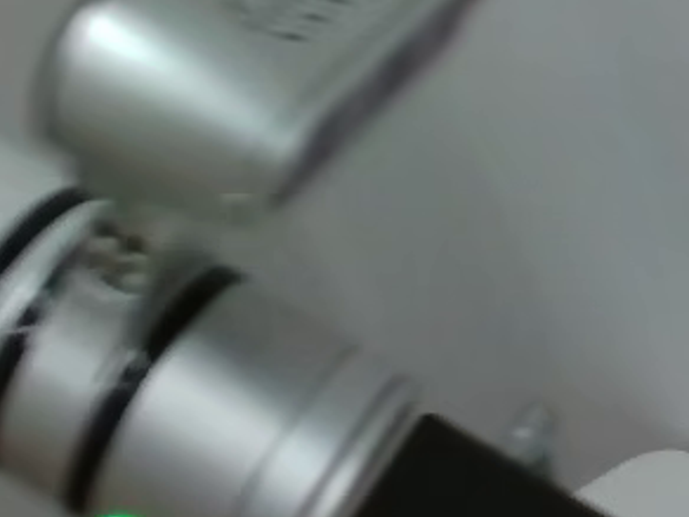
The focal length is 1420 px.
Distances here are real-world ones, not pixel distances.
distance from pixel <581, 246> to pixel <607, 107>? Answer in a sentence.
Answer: The distance separating pixel <581, 246> and pixel <607, 107> is roughly 0.12 meters.
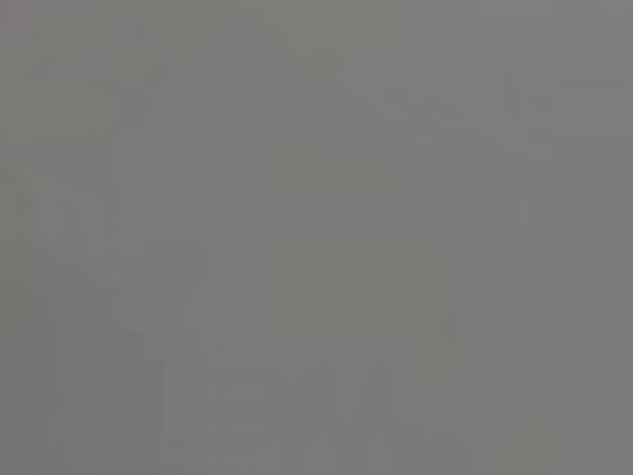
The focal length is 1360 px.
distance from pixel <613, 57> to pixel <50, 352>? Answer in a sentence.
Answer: The distance separating pixel <613, 57> and pixel <50, 352> is roughly 0.20 meters.
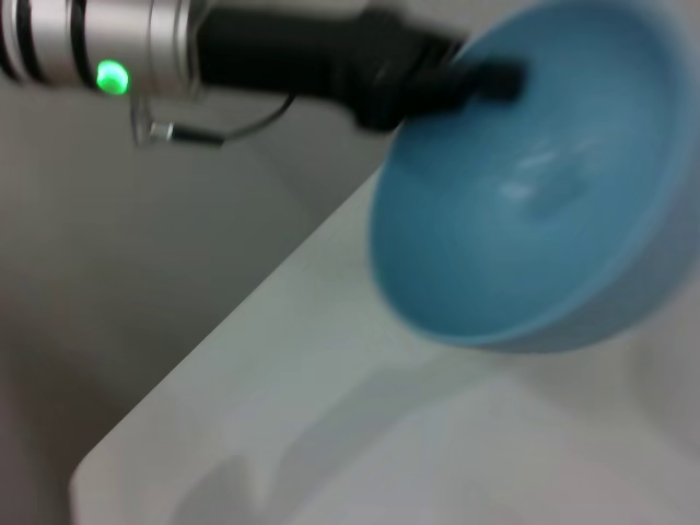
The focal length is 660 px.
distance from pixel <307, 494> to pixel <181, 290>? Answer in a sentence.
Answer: The distance separating pixel <307, 494> and pixel <181, 290> is roughly 1.14 meters.
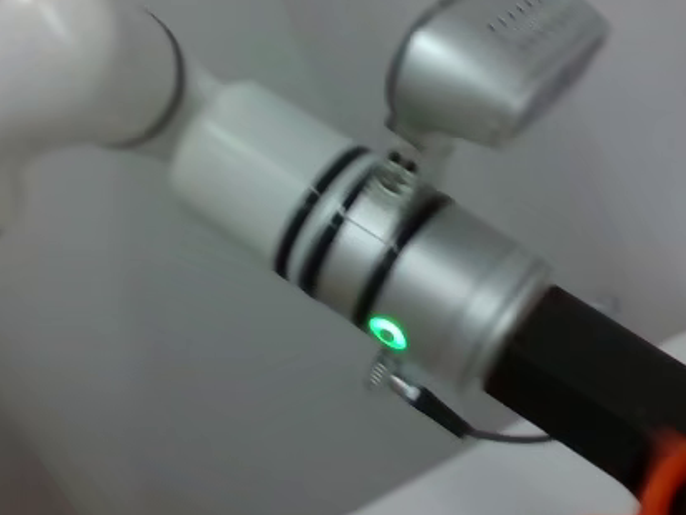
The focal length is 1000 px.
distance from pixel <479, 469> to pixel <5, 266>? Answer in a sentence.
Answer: The distance separating pixel <479, 469> and pixel <5, 266> is roughly 0.96 meters.
